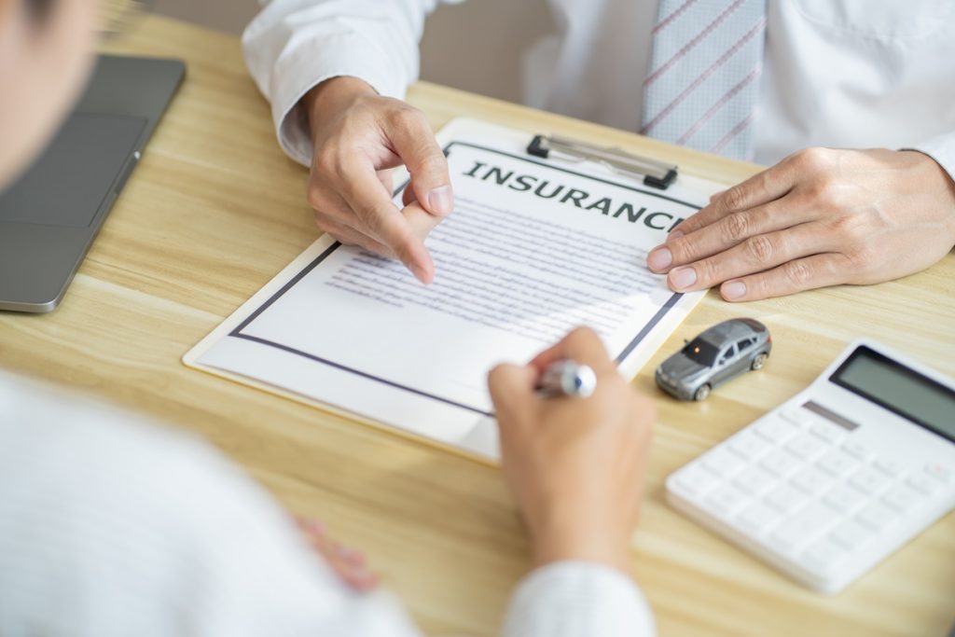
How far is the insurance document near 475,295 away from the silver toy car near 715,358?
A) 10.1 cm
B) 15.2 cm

B

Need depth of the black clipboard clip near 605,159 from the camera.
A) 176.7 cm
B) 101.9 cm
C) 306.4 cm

B

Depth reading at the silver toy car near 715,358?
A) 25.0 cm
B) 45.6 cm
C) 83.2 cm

C

